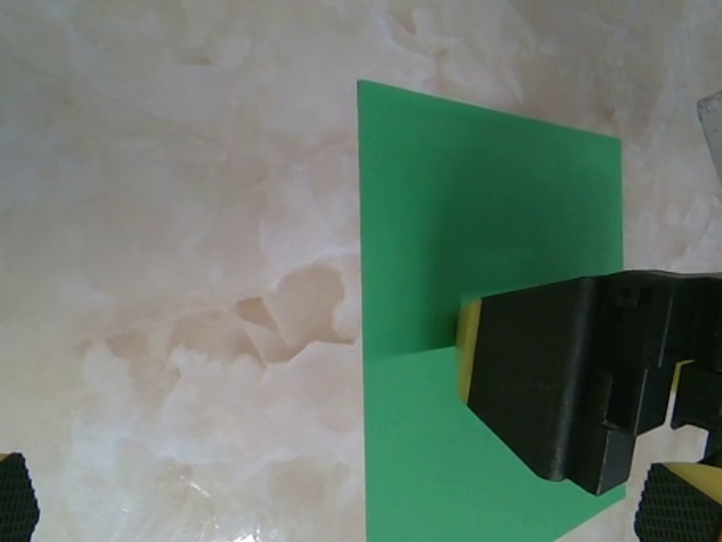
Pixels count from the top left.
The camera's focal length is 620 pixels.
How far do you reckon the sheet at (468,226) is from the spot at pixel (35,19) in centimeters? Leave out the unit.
16.2
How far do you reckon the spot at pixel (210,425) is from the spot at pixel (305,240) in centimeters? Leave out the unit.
6.0
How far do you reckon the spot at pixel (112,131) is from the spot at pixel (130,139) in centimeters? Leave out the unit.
0.5
